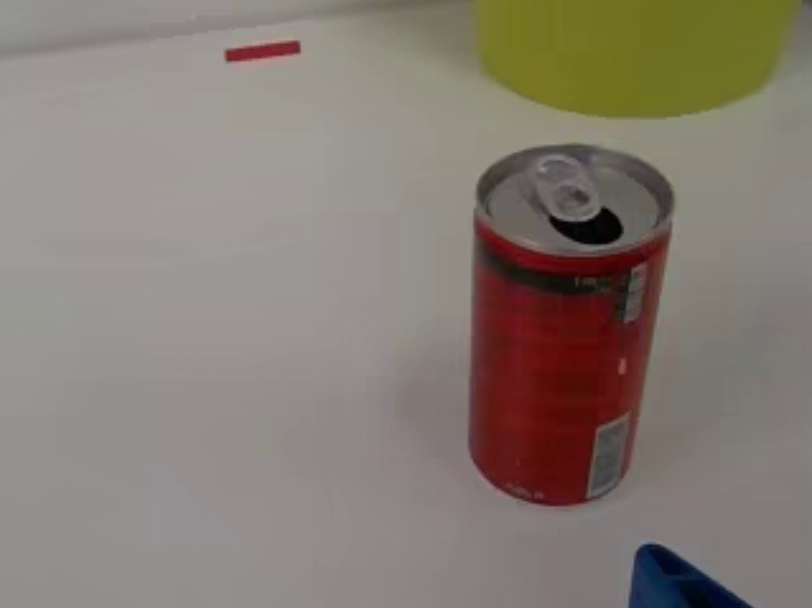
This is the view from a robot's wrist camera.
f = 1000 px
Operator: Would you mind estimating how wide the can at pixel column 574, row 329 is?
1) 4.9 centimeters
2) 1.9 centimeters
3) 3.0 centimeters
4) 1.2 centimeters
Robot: 1
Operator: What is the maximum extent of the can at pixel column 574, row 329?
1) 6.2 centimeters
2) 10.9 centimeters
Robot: 2
